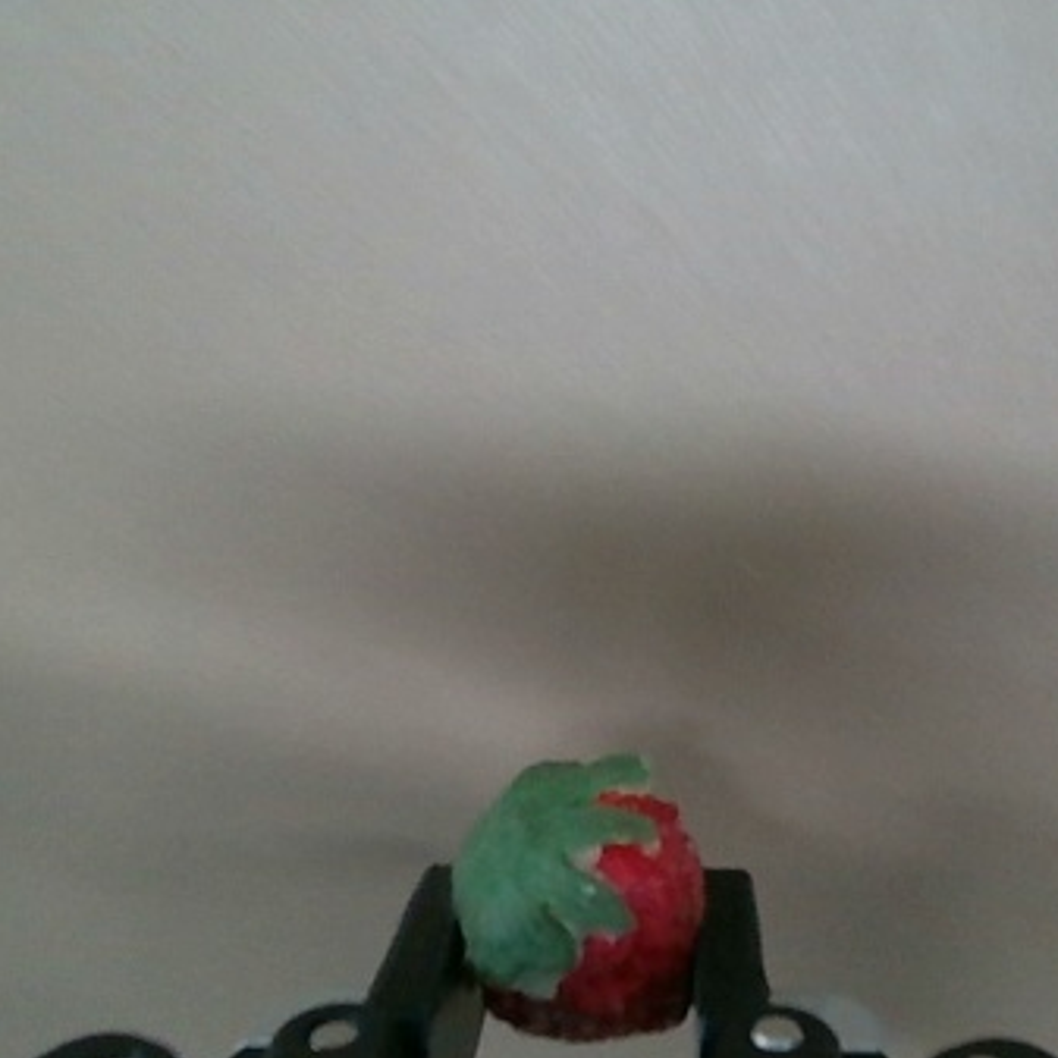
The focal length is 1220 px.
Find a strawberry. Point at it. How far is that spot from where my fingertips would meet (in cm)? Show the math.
Where the fingertips would meet: at (583, 941), depth ≈ 16.4 cm
Strawberry: at (576, 874), depth ≈ 13.8 cm
Ahead = object depth − fingertip depth = 13.8 − 16.4 = -2.6 cm
Right of the fingertips ≈ 0.1 cm
Down from the fingertips ≈ -1.8 cm
Distance = √(ahead² + right² + down²) = √((-2.6)² + 0.1² + (-1.8)²) = 3.2 cm
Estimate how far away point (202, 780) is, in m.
0.198
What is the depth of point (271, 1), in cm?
17.6
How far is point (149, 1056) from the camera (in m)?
0.112
